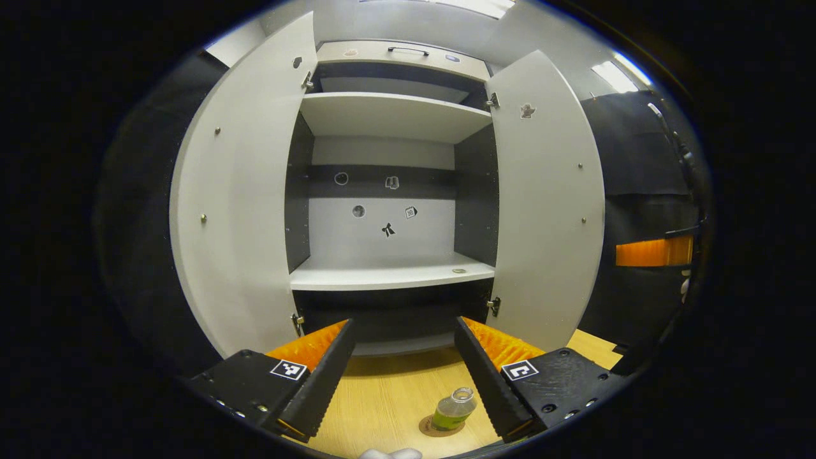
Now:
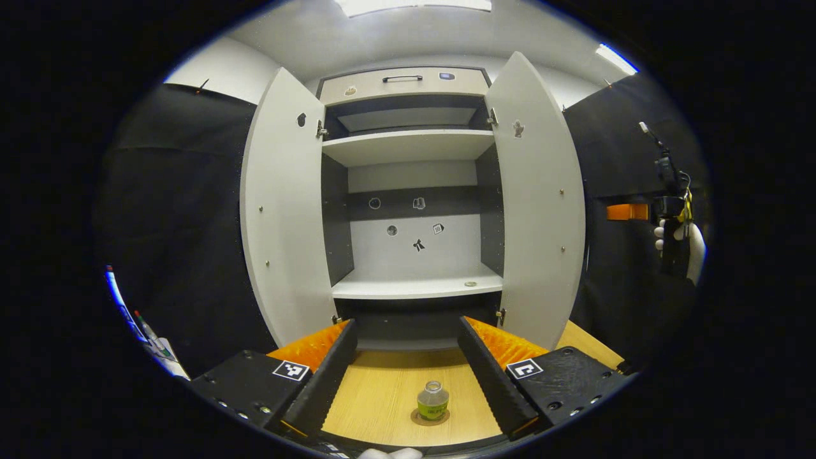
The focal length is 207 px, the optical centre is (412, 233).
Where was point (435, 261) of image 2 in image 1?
[405, 248]
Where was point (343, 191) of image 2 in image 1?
[306, 161]
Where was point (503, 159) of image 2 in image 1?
[501, 139]
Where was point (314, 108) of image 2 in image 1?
[311, 57]
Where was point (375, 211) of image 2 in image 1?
[340, 187]
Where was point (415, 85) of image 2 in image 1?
[421, 59]
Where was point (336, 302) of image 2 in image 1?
[295, 295]
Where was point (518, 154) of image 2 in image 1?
[523, 134]
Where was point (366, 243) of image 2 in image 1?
[327, 224]
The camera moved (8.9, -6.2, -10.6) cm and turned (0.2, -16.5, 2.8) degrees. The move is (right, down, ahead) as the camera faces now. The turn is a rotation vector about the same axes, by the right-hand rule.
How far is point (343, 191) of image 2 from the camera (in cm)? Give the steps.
Same point in image 1: (306, 161)
Lens distortion: too large to triangulate
Depth by eye ~ 71.7 cm
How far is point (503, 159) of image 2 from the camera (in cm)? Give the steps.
Same point in image 1: (501, 139)
Lens distortion: too large to triangulate
Depth by eye ~ 46.0 cm
